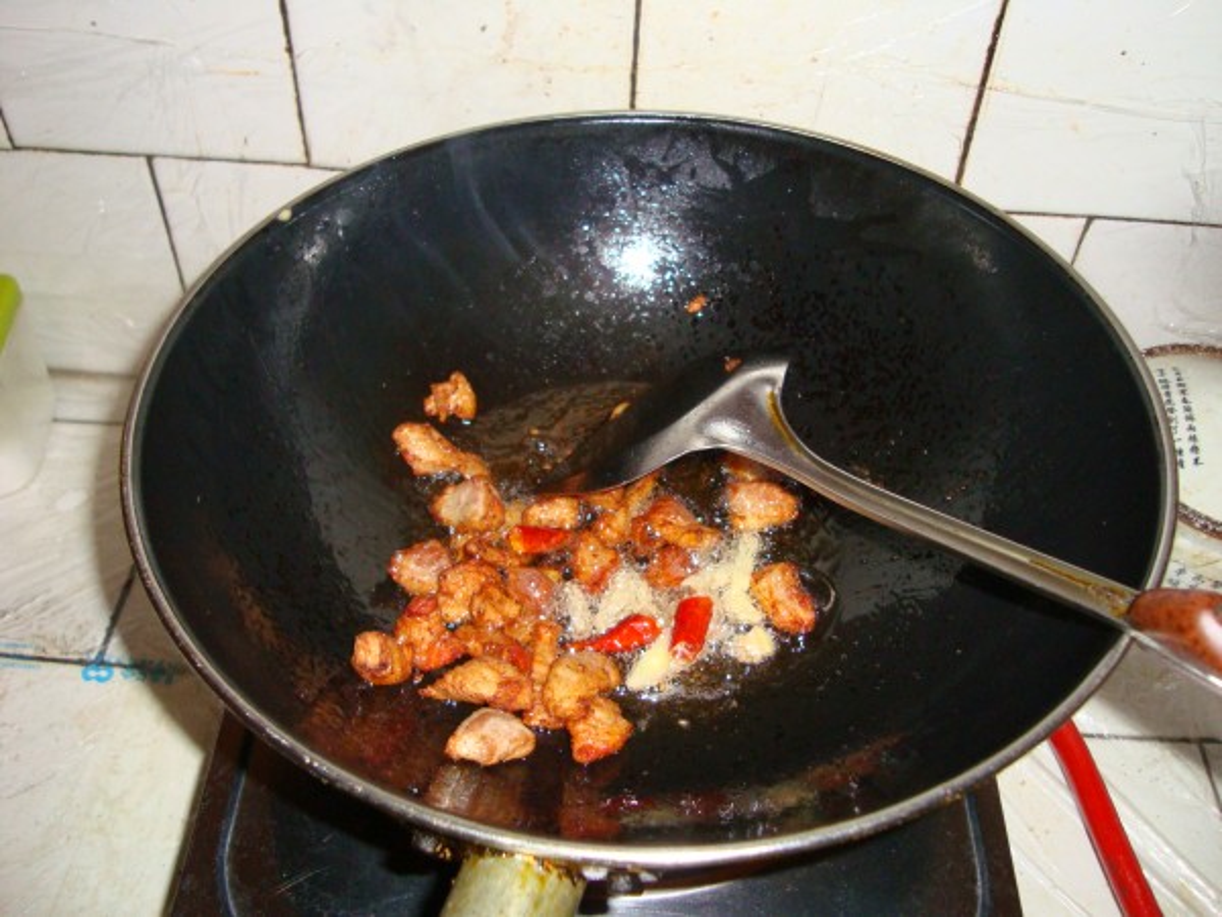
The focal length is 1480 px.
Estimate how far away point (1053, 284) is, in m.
0.513
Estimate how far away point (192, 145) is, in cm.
64.2
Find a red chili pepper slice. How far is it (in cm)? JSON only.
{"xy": [624, 636], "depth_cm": 52.9}
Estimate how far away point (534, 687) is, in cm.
50.7
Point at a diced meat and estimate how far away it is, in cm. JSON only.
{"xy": [483, 685], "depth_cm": 49.7}
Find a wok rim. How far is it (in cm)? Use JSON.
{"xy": [618, 852], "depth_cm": 39.8}
